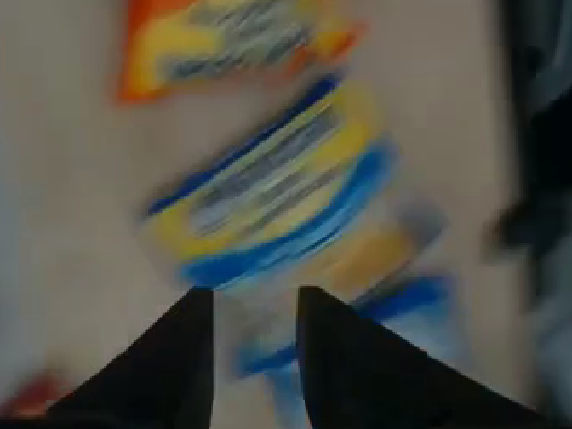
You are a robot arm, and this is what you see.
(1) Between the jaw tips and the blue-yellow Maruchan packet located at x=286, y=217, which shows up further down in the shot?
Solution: In the shot, the jaw tips appear further down.
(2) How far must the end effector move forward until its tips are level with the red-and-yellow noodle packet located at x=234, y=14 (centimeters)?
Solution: Around 17.4 cm forward.
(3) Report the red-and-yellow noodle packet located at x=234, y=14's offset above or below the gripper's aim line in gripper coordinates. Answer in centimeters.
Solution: You'd move 5.9 cm up.
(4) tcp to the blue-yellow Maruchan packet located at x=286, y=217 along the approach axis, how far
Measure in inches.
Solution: Roughly 8.1 in ahead of the tips.
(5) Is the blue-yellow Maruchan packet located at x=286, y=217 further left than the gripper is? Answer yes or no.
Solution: No
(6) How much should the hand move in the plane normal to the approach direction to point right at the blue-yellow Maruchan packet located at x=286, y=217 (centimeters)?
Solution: Go 3.2 cm right and 5.1 cm down.
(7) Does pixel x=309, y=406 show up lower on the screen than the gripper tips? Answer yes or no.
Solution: Yes.
